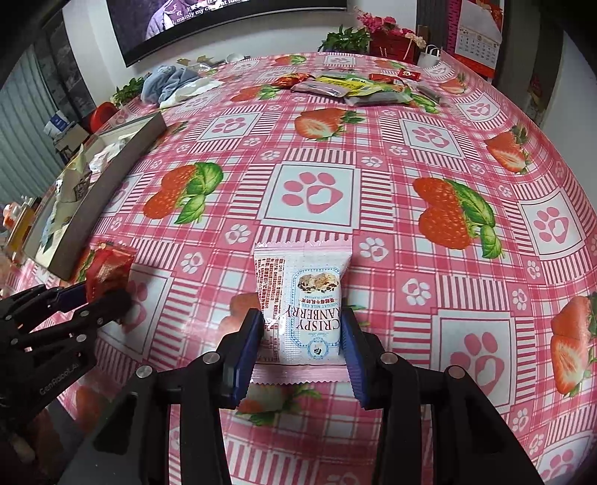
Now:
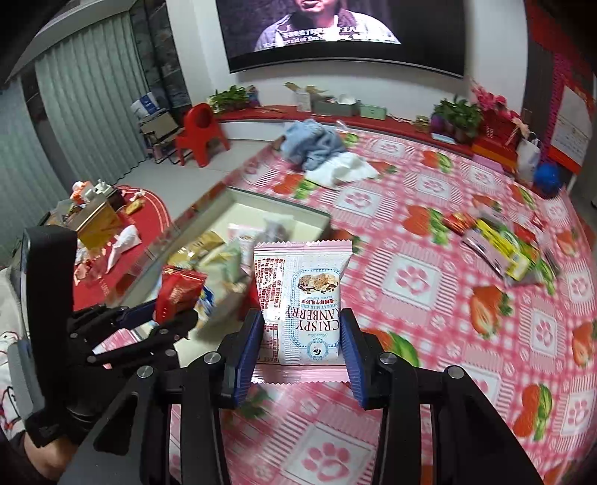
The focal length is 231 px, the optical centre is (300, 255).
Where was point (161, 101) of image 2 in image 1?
[70, 116]
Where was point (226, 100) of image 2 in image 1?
[127, 94]
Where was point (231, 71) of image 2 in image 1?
[128, 65]
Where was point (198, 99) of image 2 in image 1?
[101, 100]
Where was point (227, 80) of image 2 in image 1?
[125, 75]
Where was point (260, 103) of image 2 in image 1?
hidden
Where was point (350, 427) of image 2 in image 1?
[147, 256]
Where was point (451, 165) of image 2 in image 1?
[304, 60]
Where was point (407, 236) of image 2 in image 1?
[233, 104]
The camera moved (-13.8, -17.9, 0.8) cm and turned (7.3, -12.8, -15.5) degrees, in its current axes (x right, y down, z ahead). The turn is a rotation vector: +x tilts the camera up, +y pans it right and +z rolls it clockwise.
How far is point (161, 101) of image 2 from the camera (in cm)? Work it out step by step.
Match in image 1: (70, 116)
Lens distortion: too large to triangulate
Depth ≈ 193.0 cm
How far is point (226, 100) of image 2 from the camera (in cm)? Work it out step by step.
Match in image 1: (127, 94)
Lens distortion: too large to triangulate
Depth ≈ 174.3 cm
